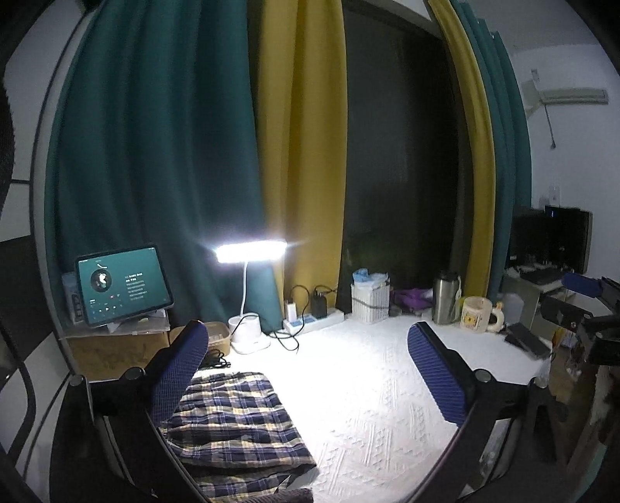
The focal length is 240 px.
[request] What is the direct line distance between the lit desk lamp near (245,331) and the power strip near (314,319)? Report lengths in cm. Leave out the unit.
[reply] 21.5
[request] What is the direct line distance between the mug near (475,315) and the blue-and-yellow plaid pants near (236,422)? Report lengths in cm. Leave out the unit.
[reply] 63.9
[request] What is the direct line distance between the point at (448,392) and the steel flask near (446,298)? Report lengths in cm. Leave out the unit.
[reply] 64.9
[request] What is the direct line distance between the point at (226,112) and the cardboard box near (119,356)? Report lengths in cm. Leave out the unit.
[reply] 61.9
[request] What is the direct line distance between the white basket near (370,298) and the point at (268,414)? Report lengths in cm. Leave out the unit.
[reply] 45.4
